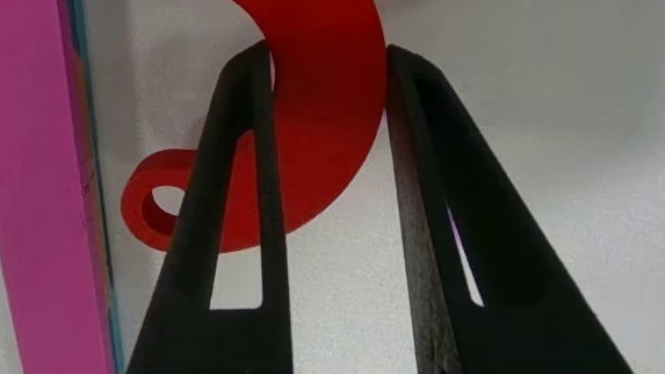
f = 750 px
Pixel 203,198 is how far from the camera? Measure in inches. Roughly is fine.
~4 in

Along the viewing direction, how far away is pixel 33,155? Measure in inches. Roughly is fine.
~5 in

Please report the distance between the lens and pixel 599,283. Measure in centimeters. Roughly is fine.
~16 cm

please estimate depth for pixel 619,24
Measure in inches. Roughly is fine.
~5 in

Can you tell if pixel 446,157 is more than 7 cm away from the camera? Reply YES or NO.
YES

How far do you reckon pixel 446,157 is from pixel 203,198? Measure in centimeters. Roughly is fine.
~3 cm

